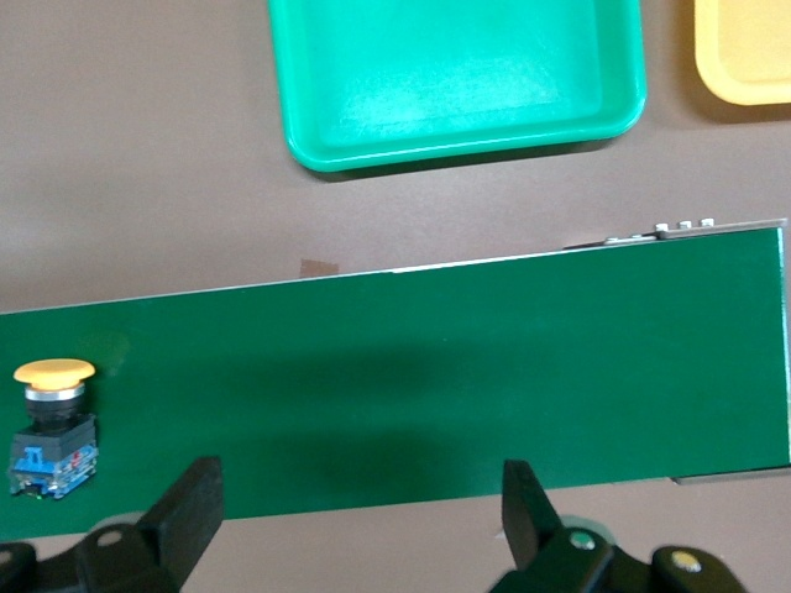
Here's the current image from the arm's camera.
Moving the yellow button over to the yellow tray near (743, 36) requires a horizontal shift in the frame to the right.
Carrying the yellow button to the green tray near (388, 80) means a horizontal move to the right in the frame.
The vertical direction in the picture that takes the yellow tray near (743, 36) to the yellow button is down.
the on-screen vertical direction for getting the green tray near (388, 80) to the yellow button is down
